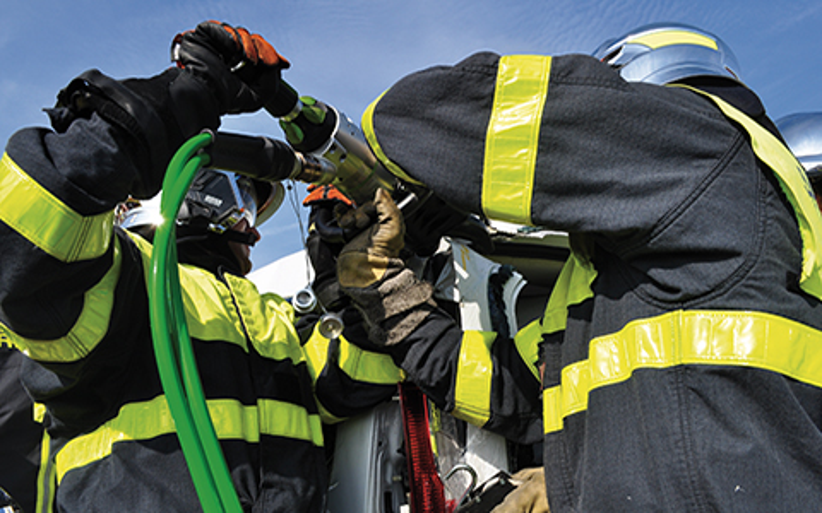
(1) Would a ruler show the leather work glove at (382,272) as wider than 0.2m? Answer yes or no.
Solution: no
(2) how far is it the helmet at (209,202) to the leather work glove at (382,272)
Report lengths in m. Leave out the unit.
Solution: 0.37
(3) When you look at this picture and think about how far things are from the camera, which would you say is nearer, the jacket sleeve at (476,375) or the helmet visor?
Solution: jacket sleeve
